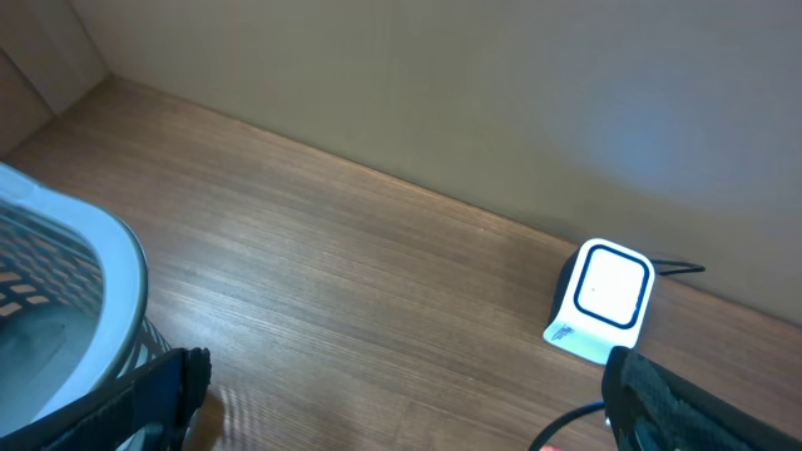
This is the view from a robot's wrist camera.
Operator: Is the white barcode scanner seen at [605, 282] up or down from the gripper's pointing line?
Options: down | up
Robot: down
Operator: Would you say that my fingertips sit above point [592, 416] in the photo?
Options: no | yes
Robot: yes
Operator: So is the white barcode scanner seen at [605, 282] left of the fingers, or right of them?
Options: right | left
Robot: right
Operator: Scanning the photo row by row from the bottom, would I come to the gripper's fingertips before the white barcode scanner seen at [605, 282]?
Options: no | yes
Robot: yes
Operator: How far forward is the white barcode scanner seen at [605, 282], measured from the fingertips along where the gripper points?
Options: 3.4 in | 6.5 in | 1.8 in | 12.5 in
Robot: 12.5 in
